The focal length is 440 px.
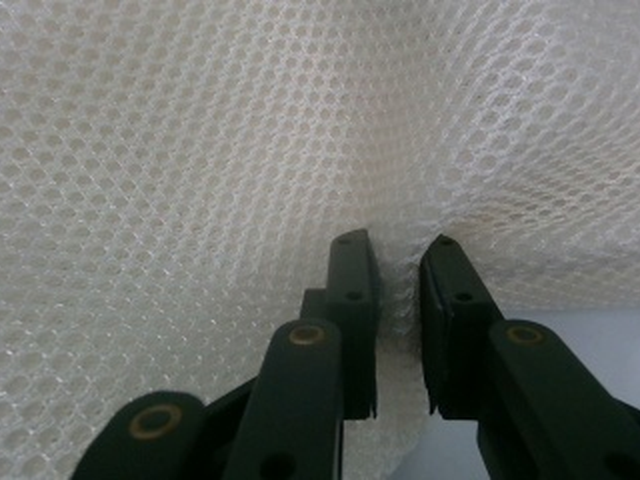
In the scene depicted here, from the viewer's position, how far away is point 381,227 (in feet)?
0.38

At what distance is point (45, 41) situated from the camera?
12.2 cm

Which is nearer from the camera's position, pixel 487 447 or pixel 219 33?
pixel 487 447

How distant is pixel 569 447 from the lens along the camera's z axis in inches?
1.90

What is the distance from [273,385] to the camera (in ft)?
0.20

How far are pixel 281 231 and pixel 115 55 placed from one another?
0.228 ft

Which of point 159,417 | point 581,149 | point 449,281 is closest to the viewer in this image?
point 159,417

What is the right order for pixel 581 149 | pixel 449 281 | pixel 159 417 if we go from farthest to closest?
pixel 581 149, pixel 449 281, pixel 159 417

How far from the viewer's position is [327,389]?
0.200ft

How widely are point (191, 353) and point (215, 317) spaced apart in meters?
0.01

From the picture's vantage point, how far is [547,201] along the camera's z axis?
0.12 m

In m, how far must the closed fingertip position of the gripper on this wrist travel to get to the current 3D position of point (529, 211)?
0.05

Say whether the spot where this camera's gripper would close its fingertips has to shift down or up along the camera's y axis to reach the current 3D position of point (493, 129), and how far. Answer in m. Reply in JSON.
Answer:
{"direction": "up", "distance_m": 0.034}

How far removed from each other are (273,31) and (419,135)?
0.225 feet

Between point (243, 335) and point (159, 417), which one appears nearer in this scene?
point (159, 417)

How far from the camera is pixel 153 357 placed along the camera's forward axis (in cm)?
10.9

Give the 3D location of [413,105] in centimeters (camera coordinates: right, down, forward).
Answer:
(2.6, -3.7, 11.8)

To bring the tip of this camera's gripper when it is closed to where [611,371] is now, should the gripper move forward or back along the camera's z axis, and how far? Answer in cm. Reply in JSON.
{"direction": "forward", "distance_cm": 2.9}

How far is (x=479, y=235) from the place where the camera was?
125 mm

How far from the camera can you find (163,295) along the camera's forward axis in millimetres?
118

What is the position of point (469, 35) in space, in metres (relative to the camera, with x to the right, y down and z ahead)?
(0.037, -0.051, 0.105)

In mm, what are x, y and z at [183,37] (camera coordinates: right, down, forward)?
(-42, -63, 137)

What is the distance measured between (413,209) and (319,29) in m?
0.08

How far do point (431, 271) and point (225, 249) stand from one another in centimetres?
6.4

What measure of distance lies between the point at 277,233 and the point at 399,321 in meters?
0.05

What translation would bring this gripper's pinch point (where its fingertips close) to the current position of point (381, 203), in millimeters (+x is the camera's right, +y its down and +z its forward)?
(0, -18, 9)

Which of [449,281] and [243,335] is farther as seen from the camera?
[243,335]
